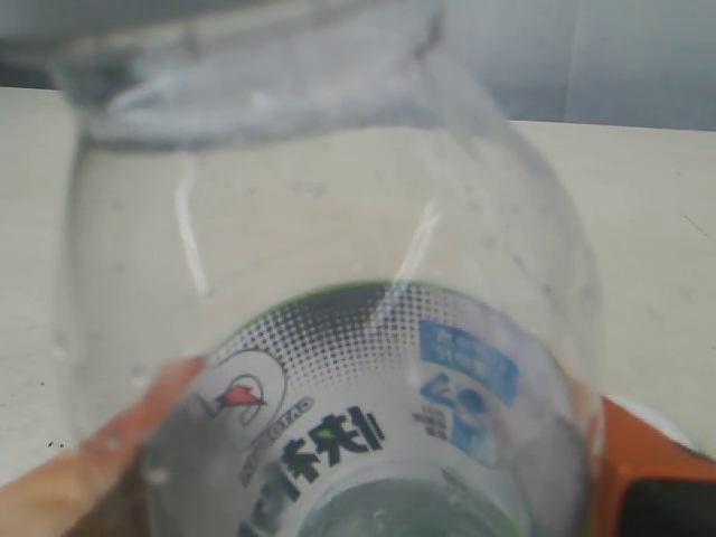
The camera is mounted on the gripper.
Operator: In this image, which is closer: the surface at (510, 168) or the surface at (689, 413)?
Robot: the surface at (689, 413)
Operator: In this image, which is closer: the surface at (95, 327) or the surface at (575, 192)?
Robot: the surface at (95, 327)
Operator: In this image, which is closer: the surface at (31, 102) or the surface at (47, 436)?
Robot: the surface at (47, 436)
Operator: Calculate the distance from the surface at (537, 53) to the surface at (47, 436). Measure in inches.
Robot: approximately 18.7 inches
